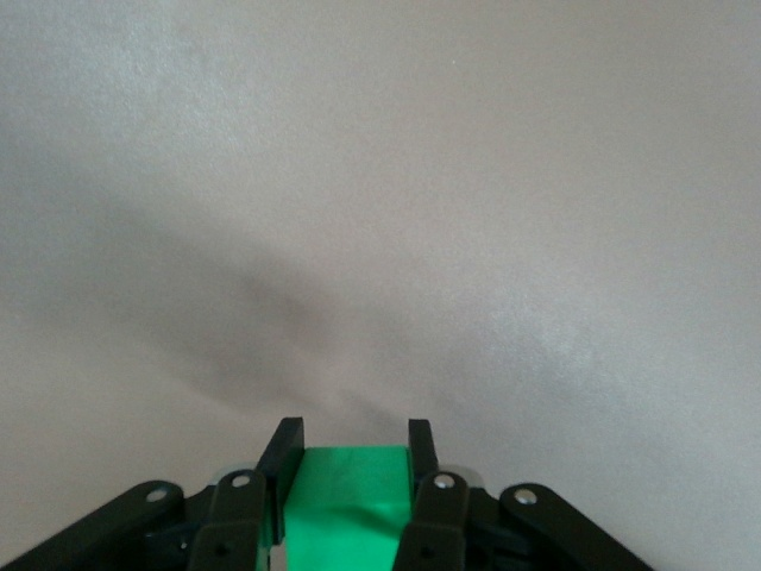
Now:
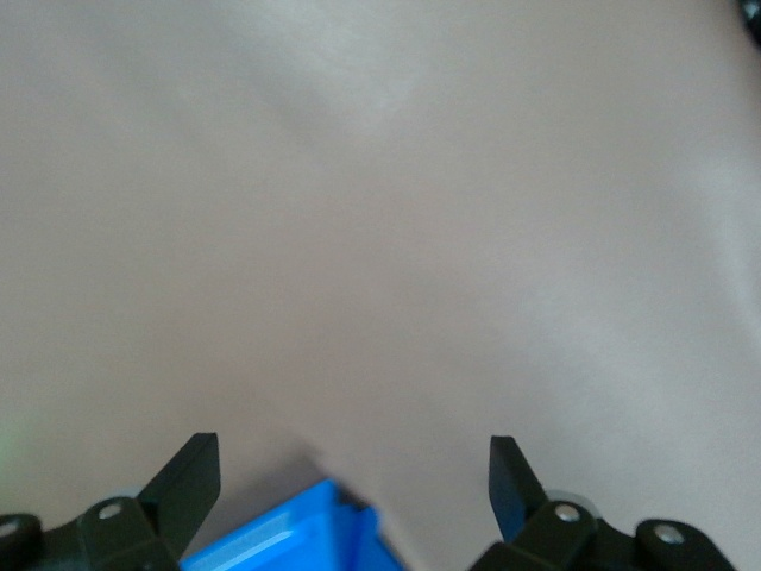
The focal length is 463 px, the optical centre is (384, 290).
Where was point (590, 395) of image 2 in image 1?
[666, 482]
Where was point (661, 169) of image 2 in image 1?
[665, 68]
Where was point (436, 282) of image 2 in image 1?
[345, 390]
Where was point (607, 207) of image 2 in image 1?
[596, 162]
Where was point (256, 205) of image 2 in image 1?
out of view
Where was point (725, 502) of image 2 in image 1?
out of view
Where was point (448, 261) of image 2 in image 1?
[353, 345]
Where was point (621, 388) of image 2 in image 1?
[710, 453]
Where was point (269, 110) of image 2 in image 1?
out of view
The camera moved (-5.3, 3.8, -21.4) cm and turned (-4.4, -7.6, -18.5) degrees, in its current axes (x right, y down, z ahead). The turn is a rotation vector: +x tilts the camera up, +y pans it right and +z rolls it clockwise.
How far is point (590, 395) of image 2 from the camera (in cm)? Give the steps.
Match in image 1: (666, 482)
Lens distortion: small
With the camera's turn undone = (666, 482) rotated by (4.4, 7.6, 18.5) degrees = (667, 548)
Shift in y = 548 − 395 = 153 px
Pixels from centre = 548 − 290 = 258 px
Depth = (focal length × move down − pixels from centre × move ahead) ÷ shift = (463 × 3.8 − 258 × (-21.4)) ÷ 153 = (1759.4 − (-5521.2)) ÷ 153 = 7280.6 ÷ 153 = 47.6 cm
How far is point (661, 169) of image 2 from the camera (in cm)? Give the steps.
Match in image 1: (665, 68)
Lens distortion: small
With the camera's turn undone = (665, 68) rotated by (4.4, 7.6, 18.5) degrees = (842, 124)
Shift in x = 842 − 661 = 181 px
Pixels from centre = 842 − 384 = 458 px
Depth = (focal length × move right − pixels from centre × move ahead) ÷ shift = (463 × (-5.3) − 458 × (-21.4)) ÷ 181 = (-2453.9 − (-9801.2)) ÷ 181 = 7347.3 ÷ 181 = 40.6 cm
